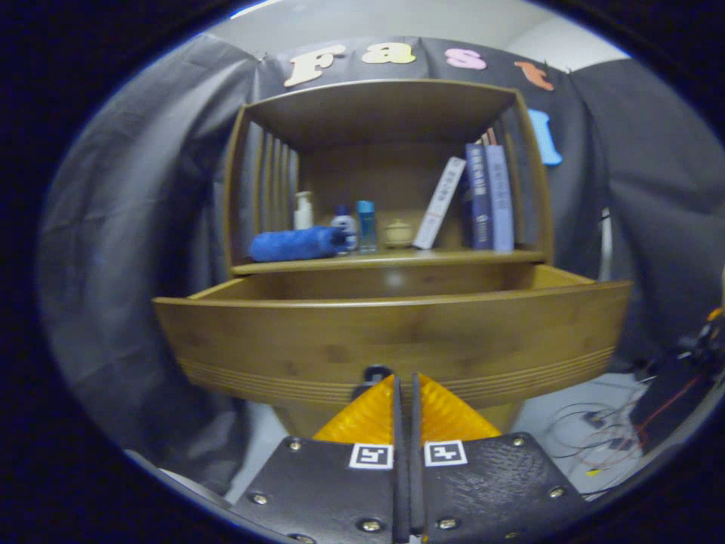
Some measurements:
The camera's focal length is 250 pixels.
At what distance from the camera does the spot at pixel (578, 362) appear? -> 15.0 centimetres
The spot at pixel (448, 116) vs the drawer at (399, 340): is the first one nearer the camera? -> no
depth from camera for the blue towel -> 42.3 centimetres
The spot at pixel (369, 400) is how far from the camera? -> 10.8 centimetres
